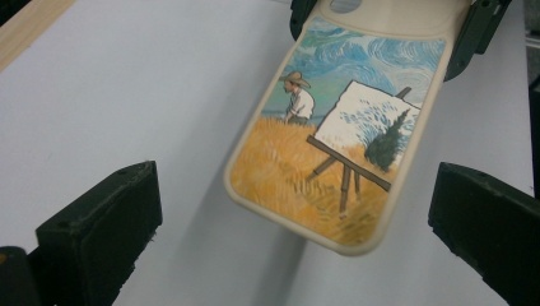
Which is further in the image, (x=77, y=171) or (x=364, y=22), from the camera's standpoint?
(x=77, y=171)

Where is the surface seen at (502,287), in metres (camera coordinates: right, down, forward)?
(0.054, 0.031, 0.063)

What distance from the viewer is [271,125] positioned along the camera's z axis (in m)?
0.14

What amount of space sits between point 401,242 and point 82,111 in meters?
0.30

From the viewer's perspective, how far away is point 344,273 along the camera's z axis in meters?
0.19

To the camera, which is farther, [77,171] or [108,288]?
[77,171]

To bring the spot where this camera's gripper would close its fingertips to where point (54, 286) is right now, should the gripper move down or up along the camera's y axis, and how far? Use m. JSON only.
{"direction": "down", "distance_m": 0.020}

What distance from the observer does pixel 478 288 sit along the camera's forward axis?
0.19 m

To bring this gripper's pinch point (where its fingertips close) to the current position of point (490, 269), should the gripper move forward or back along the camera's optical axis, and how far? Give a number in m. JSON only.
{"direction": "back", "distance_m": 0.048}

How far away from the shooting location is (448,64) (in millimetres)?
141

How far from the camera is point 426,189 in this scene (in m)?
0.22

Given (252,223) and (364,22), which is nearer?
(364,22)

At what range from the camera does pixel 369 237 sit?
0.386 ft

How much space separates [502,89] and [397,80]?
20.3 cm

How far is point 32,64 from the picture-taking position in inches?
11.45

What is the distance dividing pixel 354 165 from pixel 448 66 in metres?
0.07

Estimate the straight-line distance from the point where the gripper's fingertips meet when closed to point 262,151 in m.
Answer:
0.03

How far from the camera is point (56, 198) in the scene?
22.2cm

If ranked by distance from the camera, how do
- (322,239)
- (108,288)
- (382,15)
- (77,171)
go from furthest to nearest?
(77,171) > (382,15) > (322,239) > (108,288)

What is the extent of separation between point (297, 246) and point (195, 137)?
5.00 inches

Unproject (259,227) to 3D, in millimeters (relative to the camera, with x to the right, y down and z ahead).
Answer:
(-8, 56, 208)

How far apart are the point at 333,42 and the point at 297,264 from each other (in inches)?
5.78

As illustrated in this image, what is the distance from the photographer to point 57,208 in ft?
0.71

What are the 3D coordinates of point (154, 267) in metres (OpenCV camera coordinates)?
(-0.082, 0.081, 0.196)

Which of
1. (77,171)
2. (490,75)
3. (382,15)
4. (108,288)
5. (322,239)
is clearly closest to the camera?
(108,288)

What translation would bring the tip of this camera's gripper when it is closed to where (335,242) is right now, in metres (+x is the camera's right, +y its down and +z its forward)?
(0.019, 0.031, 0.006)

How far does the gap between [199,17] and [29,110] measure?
0.20m
